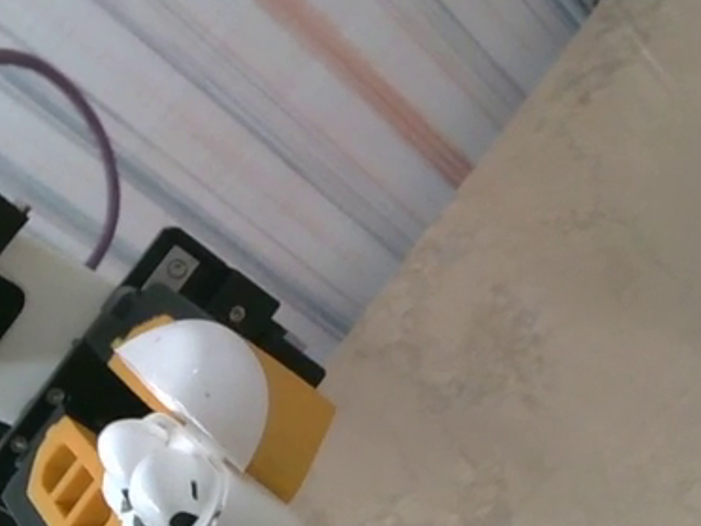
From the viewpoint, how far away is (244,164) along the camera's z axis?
76.6cm

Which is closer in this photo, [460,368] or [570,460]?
[570,460]

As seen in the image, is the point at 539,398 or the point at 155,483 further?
the point at 539,398

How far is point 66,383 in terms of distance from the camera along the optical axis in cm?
21.3

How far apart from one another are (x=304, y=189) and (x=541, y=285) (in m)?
0.299

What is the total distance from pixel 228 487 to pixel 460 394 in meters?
0.471

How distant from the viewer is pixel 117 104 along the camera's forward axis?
70.8 centimetres

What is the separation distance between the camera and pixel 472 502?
20.39 inches

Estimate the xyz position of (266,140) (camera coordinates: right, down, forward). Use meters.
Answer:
(-0.088, -0.127, 0.769)

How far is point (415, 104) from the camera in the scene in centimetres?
82.1

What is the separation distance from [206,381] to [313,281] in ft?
2.174

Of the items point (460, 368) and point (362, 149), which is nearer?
point (460, 368)

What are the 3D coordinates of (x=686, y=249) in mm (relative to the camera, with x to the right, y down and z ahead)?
(233, -9, 513)

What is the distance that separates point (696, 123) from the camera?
0.580 metres

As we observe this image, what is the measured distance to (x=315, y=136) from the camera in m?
0.788

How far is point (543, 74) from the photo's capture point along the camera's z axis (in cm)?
86.9

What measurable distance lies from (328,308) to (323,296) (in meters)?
0.015
